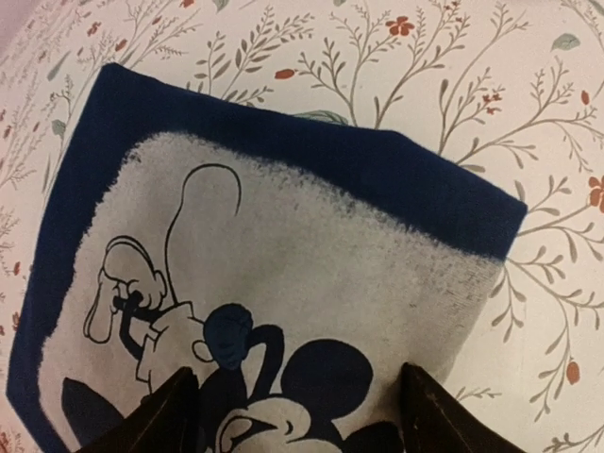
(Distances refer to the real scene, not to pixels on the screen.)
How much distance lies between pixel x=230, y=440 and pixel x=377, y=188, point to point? 3.9 inches
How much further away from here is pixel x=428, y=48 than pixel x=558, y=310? 1.2 inches
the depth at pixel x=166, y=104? 5.1 inches
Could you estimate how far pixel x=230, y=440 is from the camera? 3.4 inches
